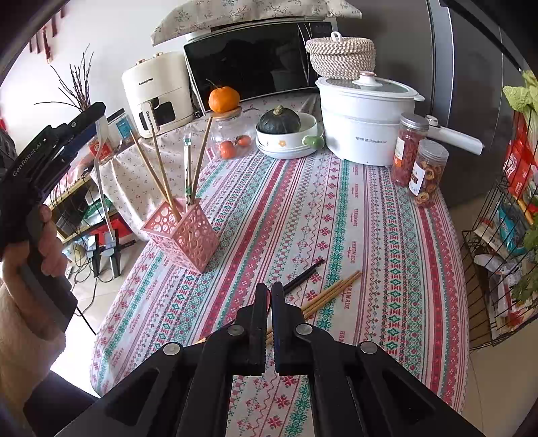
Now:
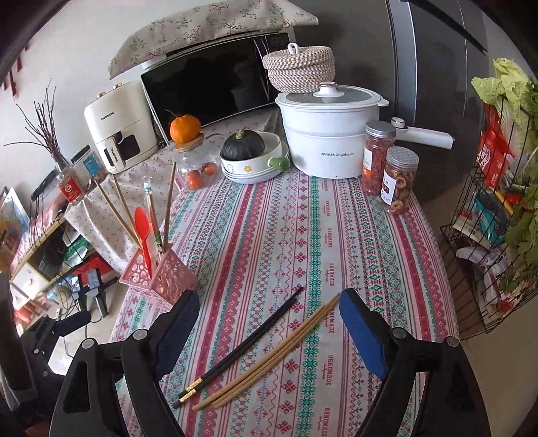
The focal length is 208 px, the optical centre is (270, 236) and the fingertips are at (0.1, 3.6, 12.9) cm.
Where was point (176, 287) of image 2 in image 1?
[196, 243]
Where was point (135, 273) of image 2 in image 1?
[157, 225]
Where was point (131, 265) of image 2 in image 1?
[155, 216]
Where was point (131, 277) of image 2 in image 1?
[153, 228]
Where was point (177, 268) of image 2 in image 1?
[201, 224]
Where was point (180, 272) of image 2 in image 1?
[203, 229]
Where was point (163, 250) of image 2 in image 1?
[192, 202]
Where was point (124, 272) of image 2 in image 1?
[146, 224]
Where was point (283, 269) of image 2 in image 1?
[306, 240]
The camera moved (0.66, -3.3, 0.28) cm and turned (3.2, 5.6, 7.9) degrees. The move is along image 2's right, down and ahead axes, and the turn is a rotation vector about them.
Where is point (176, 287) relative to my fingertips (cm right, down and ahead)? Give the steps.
Same point in image 1: (196, 243)
Lens distortion: too large to triangulate
Depth by eye: about 28.2 cm
Right of the camera: about -14.2 cm
Down from the camera: about 7.7 cm
Offset = (right, down, depth) - fingertips = (-14.2, 7.7, 28.2) - (0.1, 3.6, 12.9) = (-14.3, 4.1, 15.3) cm
Between the fingers? no
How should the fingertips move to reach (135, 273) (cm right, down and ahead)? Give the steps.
Same point in image 1: (157, 225)
Lens distortion: too large to triangulate
Depth by eye: about 27.1 cm
Right of the camera: about -21.1 cm
Down from the camera: about 5.8 cm
Offset = (right, down, depth) - fingertips = (-21.1, 5.8, 27.1) - (0.1, 3.6, 12.9) = (-21.2, 2.2, 14.2) cm
Between the fingers? no
